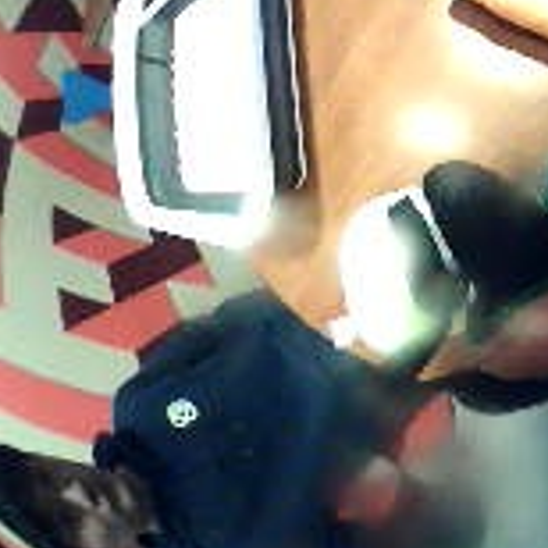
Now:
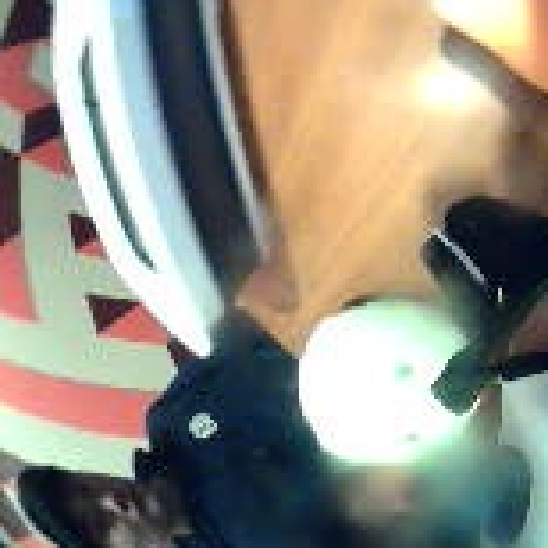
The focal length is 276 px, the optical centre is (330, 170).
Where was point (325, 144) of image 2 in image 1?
[365, 81]
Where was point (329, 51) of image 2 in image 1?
[374, 19]
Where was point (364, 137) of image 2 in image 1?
[396, 73]
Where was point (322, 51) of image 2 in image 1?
[369, 19]
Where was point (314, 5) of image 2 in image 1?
out of view
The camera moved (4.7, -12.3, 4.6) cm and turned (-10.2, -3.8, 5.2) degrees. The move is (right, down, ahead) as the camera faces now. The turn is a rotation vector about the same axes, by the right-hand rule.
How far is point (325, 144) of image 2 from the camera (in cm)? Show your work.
Same point in image 1: (365, 81)
Lens distortion: small
Without the rotation = (365, 81) rotated by (10.2, 3.8, -5.2) degrees = (376, 18)
Shift in y = 18 - 144 = -126 px
Pixels from centre = 18 - 170 = -152 px
Depth = (focal length · move down - pixels from centre · move ahead) / shift = (276 · (-12.3) - (-152) · 4.6) / (-126) = (-3394.8 - (-699.2)) / (-126) = -2695.6 / (-126) = 21.4 cm
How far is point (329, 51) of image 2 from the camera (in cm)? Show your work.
Same point in image 1: (374, 19)
Lens distortion: too large to triangulate
Depth by eye ≈ 18.2 cm
